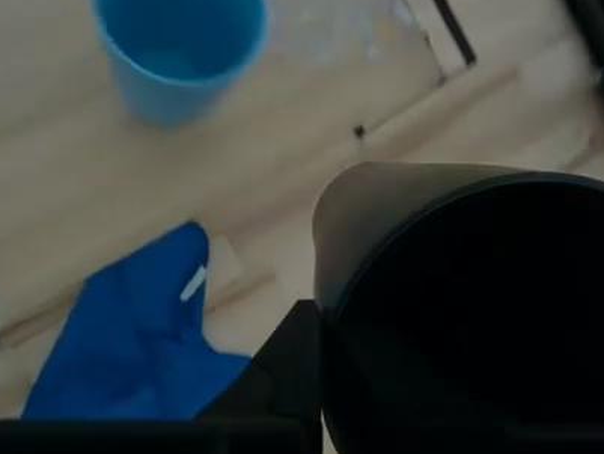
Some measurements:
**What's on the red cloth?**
The cloth is blue; it has a small white tag.

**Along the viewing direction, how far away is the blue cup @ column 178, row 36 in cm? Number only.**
29

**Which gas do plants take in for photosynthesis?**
Carbon dioxide

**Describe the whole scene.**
A dim, blurry view looks down on a pale wooden surface. A light blue cup stands at the upper left, and a darker blue cloth with a small white tag lies at the lower left. A large, dark-mouthed round object fills much of the right side, with black shapes along the bottom edge.

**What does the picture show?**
It shows a blue cup and a blue cloth on a pale wooden surface, with a large dark-mouthed round object close to the camera.

